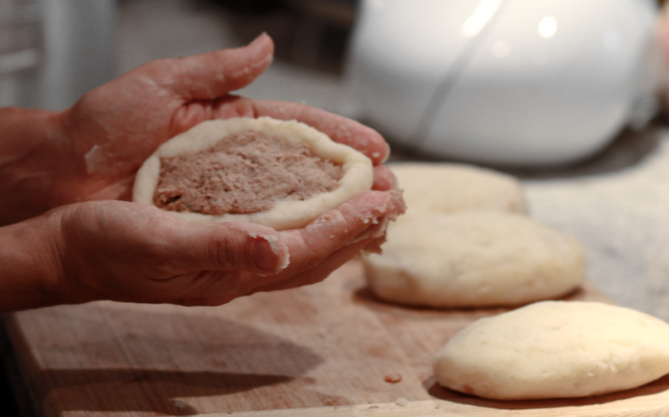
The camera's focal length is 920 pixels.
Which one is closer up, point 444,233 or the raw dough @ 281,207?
The raw dough @ 281,207.

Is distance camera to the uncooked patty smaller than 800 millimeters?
Yes.

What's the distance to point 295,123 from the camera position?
Roughly 503 millimeters.

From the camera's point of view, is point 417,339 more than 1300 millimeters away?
No.

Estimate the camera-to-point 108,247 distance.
Roughly 418 millimeters.

